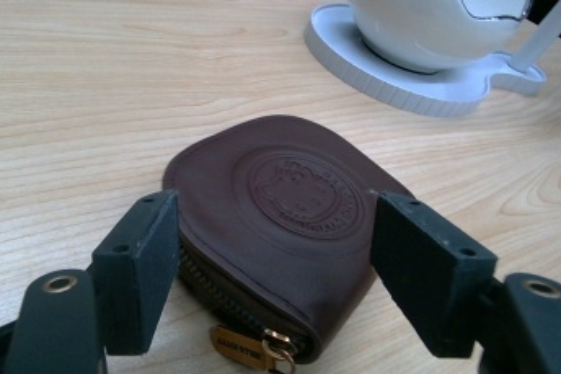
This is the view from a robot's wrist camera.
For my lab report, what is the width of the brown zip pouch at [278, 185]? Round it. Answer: 8 centimetres.
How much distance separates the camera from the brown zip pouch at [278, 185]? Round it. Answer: 14 centimetres.
